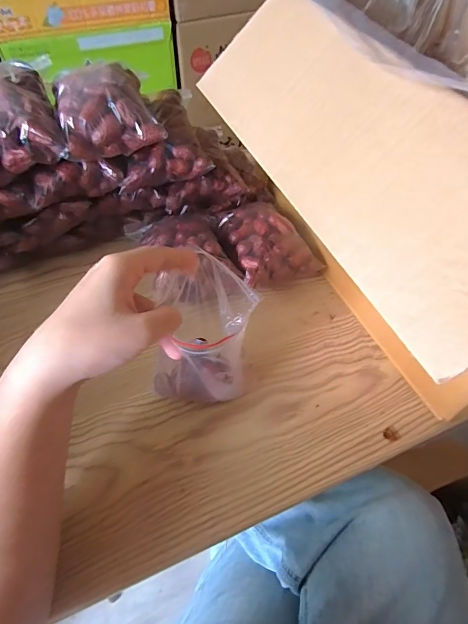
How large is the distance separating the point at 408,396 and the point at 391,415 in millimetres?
36

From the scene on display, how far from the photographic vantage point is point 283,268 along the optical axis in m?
0.511

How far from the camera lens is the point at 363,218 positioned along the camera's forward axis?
0.996 feet

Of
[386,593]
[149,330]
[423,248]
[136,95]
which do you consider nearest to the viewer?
[149,330]

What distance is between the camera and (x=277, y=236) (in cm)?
51.1

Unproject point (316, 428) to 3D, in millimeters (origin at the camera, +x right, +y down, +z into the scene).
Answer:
(92, 130, 416)

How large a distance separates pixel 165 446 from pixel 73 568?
131mm

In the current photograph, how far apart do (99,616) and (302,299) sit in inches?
37.62

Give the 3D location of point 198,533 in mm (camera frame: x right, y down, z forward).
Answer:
(-34, 214, 359)

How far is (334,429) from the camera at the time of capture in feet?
1.363

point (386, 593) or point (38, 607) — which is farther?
point (386, 593)

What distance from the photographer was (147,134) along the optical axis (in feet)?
1.391

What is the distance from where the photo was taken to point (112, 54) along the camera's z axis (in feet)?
3.082

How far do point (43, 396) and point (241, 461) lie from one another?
238 millimetres

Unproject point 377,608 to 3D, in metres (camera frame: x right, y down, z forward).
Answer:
(0.143, 0.294, 0.366)

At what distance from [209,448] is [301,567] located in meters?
0.180

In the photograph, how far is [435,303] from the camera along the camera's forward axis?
259mm

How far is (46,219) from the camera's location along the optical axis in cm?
49.4

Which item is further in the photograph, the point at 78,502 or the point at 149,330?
the point at 78,502

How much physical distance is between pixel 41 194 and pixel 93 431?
0.911ft

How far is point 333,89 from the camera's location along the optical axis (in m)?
0.348

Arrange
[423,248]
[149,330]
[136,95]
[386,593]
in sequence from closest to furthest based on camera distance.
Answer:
[149,330] < [423,248] < [386,593] < [136,95]
